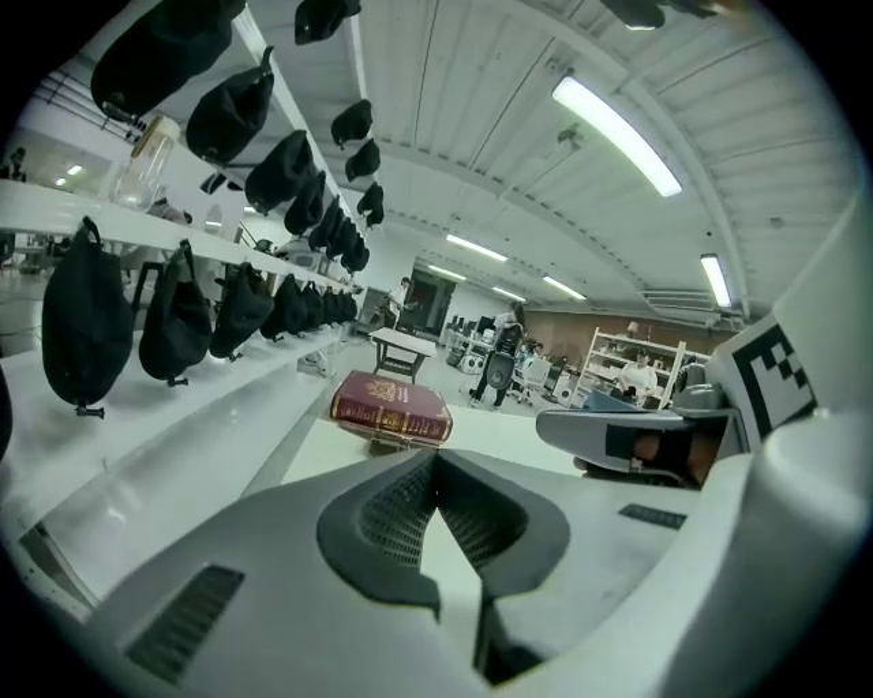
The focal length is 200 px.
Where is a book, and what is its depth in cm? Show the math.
Position in the image: (392, 406)
Opposite edges: (336, 392), (451, 421)
Size in the image = sqrt((451 - 336)^2 + (421 - 392)^2) = 119 px
Real size: about 21.7 cm
Depth = focal length * real size / size in the image = 200 * 21.7 / 119 = 36.5 cm
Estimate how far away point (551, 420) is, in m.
0.135
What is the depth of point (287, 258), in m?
1.176
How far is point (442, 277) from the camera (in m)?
4.849
